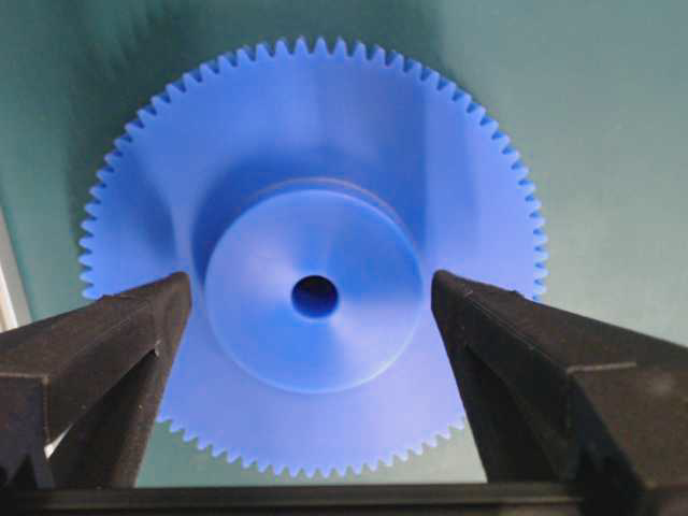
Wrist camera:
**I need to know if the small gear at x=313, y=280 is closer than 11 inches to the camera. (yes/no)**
Yes.

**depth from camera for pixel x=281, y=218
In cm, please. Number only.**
17.3

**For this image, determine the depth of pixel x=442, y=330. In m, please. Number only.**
0.158

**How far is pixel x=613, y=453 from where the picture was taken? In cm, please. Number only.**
8.5

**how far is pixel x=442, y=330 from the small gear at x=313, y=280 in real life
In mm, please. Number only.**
45

